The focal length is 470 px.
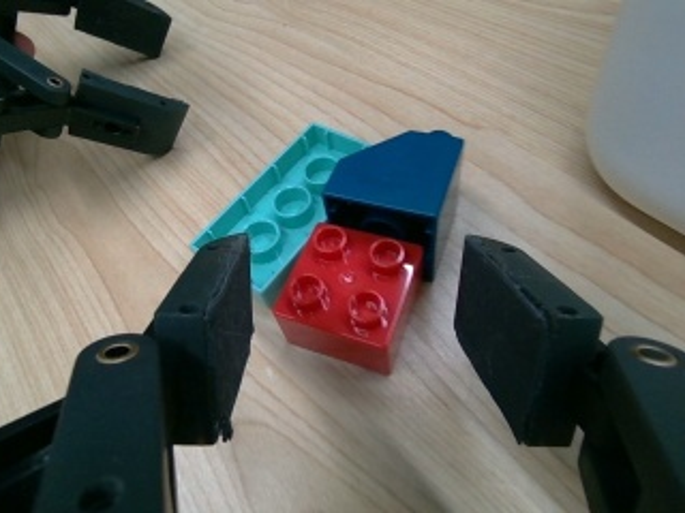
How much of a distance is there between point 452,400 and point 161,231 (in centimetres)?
11.4

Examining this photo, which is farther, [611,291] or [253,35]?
[253,35]

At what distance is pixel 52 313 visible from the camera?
15.3cm

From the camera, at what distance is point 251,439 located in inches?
4.79

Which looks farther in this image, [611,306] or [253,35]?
[253,35]

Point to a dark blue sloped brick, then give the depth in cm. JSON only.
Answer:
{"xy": [397, 193], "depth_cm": 12.1}

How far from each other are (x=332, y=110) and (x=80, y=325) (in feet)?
0.410

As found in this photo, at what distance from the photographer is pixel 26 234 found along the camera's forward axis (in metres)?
0.175

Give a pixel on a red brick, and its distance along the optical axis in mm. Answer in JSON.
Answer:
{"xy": [349, 296], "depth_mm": 119}

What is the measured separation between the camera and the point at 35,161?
0.200 m

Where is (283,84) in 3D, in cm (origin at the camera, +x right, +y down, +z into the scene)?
(-2.6, -7.7, 20.6)

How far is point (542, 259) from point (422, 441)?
6.5cm

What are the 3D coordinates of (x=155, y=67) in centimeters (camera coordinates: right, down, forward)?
(-9.5, -9.6, 22.9)

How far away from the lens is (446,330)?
0.434 ft

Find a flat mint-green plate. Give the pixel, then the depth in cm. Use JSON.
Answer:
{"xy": [279, 214], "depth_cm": 14.6}

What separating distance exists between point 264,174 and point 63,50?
18.4 cm

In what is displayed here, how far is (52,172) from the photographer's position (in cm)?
19.5

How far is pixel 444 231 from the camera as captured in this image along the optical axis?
124 mm

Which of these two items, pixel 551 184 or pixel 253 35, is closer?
pixel 551 184

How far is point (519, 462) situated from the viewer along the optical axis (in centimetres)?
11.1
